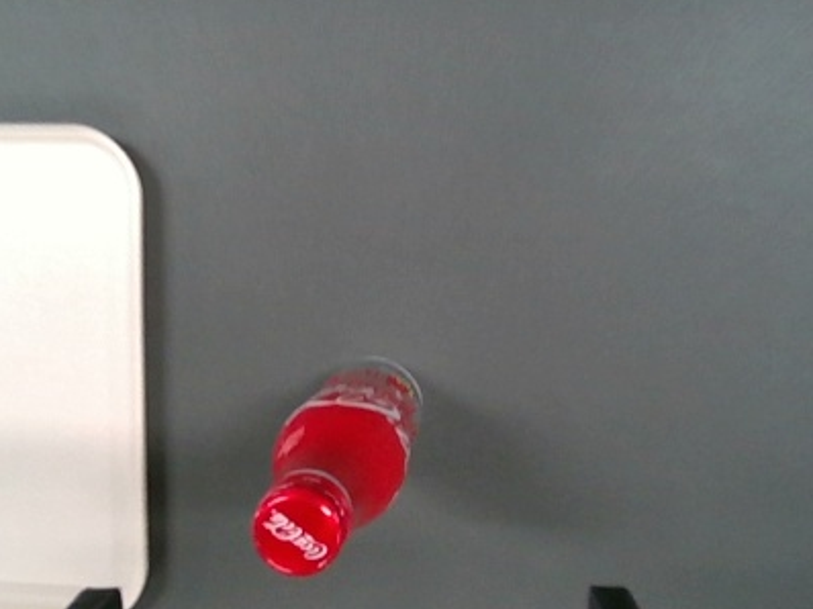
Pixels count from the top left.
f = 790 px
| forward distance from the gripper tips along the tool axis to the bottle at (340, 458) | 12 cm. |
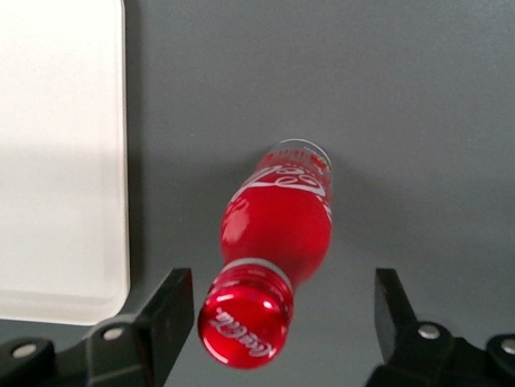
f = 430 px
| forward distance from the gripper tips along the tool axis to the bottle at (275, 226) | 2 cm. |
